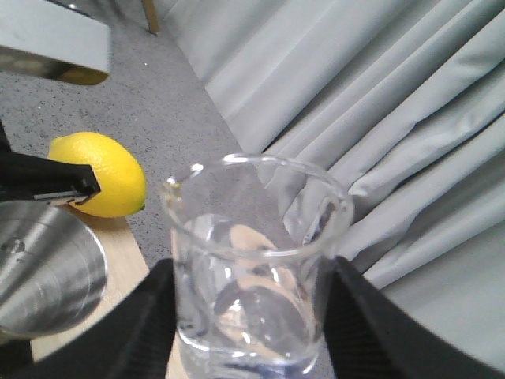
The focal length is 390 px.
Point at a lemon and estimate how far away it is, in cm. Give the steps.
Location: (120, 175)
Edge pixels: (80, 131), (120, 215)
Size in the image = √((120 - 80)² + (215 - 131)²) = 93 px
True size ≈ 7.8 cm
Distance = focal length × true size / size in the image = 390 × 7.8 / 93 = 32.7 cm
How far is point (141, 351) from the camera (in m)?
0.078
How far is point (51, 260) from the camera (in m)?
0.139
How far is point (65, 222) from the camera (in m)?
0.141
